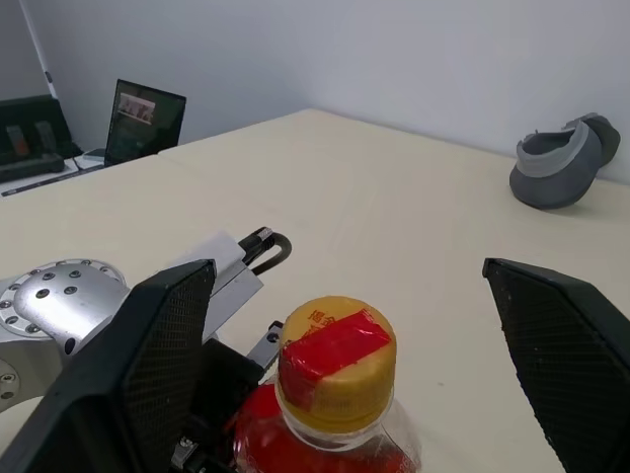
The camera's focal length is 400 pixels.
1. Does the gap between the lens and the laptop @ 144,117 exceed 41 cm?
Yes
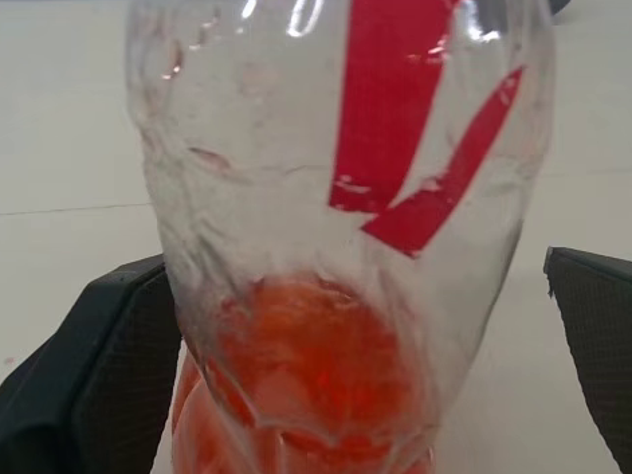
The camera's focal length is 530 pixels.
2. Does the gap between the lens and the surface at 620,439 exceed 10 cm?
No
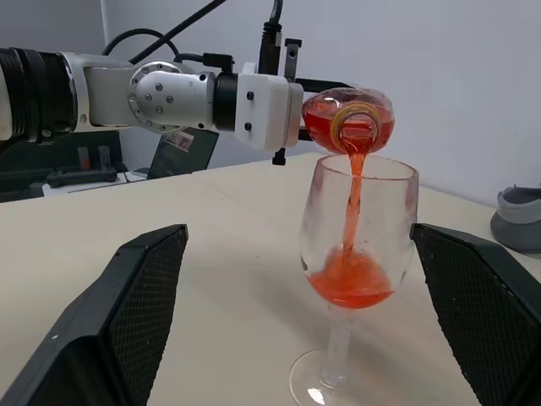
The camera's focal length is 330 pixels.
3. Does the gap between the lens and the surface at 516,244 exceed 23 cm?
Yes
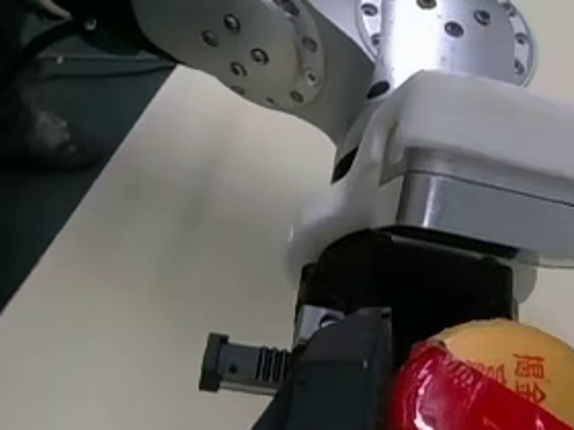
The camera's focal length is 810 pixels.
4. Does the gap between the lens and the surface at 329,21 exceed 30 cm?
No
